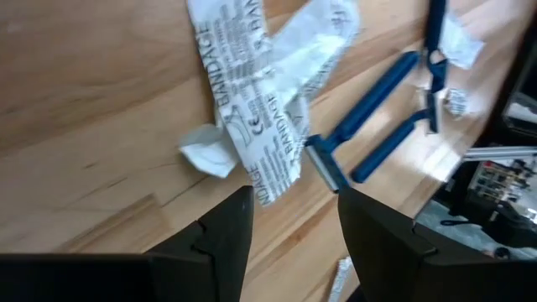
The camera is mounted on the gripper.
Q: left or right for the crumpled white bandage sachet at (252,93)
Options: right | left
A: left
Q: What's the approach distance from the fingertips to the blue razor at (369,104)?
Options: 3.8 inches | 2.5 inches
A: 2.5 inches
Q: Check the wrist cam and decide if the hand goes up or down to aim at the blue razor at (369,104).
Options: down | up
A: up
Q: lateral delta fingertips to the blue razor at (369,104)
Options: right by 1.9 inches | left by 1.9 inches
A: right by 1.9 inches
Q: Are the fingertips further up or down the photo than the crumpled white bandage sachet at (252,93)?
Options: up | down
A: down
